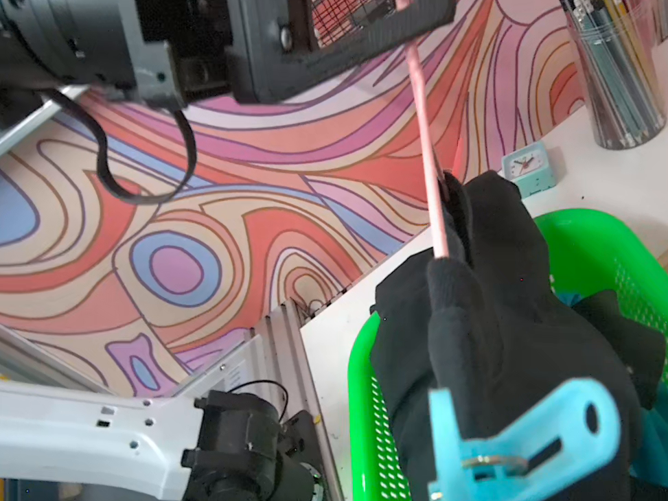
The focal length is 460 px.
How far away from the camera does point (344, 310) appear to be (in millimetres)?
640

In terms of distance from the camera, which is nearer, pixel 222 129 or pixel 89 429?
pixel 89 429

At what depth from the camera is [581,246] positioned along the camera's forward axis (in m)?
0.376

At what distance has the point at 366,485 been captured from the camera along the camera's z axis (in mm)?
334

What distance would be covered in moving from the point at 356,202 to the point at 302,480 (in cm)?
36.8

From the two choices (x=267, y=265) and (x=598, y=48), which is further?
(x=267, y=265)

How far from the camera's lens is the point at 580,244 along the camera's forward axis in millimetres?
376

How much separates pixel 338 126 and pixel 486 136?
22.6 cm

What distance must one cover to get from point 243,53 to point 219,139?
0.446 meters

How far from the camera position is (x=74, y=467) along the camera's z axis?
0.373 meters

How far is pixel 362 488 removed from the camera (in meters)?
0.333

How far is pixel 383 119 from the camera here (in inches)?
25.21

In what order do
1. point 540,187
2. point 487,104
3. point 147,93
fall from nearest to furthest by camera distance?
point 147,93, point 540,187, point 487,104

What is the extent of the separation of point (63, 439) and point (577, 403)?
1.256ft

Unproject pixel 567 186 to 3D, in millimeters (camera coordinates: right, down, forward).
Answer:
(292, -76, 535)

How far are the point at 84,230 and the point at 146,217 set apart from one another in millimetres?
67

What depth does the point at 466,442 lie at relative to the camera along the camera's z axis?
3.43 inches

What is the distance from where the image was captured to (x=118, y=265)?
652 millimetres

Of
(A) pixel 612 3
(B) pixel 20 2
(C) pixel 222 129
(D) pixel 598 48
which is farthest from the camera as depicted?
(C) pixel 222 129

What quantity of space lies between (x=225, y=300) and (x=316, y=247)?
0.148 meters

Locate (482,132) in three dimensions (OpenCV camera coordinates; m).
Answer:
(0.226, -0.167, 0.675)

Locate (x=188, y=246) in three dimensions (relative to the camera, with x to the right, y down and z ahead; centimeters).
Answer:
(-18.3, -0.3, 66.1)

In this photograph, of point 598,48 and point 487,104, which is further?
point 487,104
